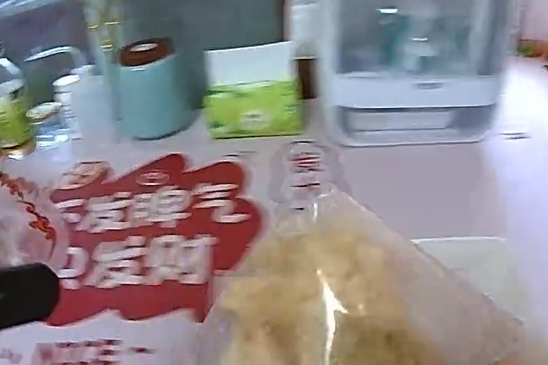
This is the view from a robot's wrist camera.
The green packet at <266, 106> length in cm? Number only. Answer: 13.4
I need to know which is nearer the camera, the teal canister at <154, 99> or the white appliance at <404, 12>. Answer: white appliance
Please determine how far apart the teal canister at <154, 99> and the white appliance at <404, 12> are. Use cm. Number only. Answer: 36.6
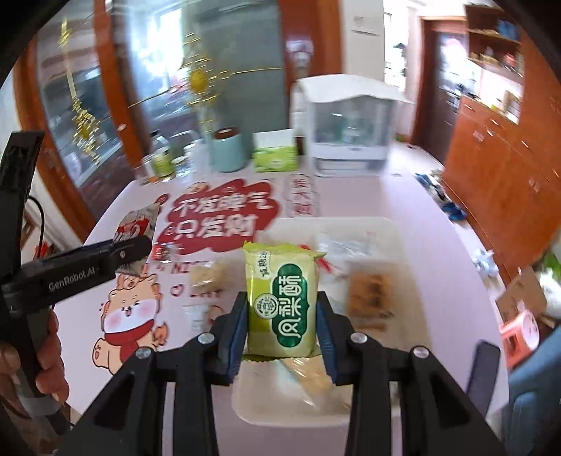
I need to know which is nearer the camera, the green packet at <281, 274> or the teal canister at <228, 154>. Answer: green packet
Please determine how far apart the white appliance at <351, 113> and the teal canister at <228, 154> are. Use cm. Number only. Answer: 38.8
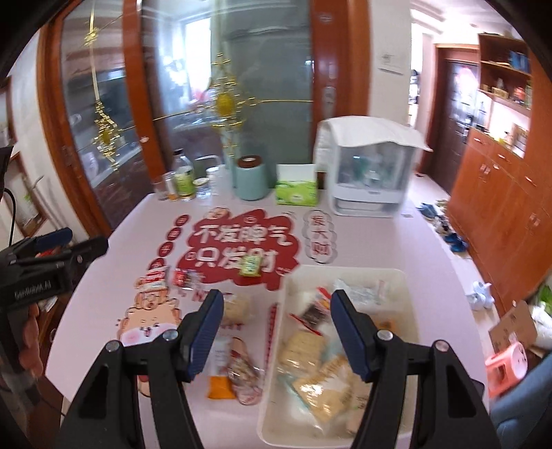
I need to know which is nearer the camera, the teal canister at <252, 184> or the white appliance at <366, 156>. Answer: white appliance
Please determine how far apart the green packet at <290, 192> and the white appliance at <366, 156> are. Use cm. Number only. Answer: 26.1
